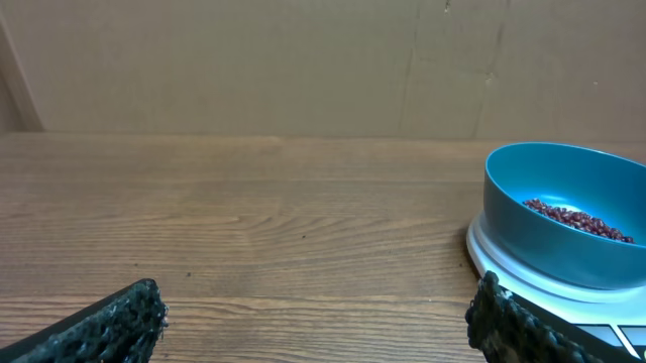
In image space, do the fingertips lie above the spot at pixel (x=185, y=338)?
Yes

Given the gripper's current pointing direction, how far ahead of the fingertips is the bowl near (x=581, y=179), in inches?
Roughly 9.6 in

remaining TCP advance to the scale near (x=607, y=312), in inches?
Roughly 4.8 in

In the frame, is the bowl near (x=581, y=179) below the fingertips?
No

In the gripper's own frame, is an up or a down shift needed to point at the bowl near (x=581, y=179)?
Down

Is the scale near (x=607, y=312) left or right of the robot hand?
Right

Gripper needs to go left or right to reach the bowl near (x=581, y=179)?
Right

